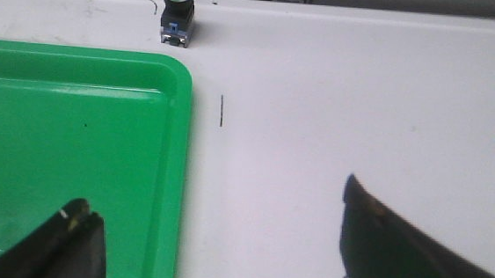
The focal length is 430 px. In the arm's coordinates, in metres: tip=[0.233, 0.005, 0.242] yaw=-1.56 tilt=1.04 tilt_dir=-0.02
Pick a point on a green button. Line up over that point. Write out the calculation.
Green button: pixel (177, 5)
Going straight down, the gripper lands: below the image
Error right in the image ≈ -0.030 m
Error up in the image ≈ 0.297 m
Image right, in the arm's axes = (cos(yaw), sin(yaw)) = (cos(-1.56), sin(-1.56)) = (0.011, -1.000)
Image up, in the arm's axes = (-sin(yaw), cos(yaw)) = (1.000, 0.011)
Move = error right × image right + error up × image up = -0.030 × (0.011, -1.000) + 0.297 × (1.000, 0.011) = (0.297, 0.033) m
Goal = tip + move = (0.233, 0.005) + (0.297, 0.033) = (0.530, 0.038) m
Distance to move = √(0.297² + 0.033²) = 0.299 m
Lined up before moving (within 0.02 m)? 0.299 ≥ 0.02, so no
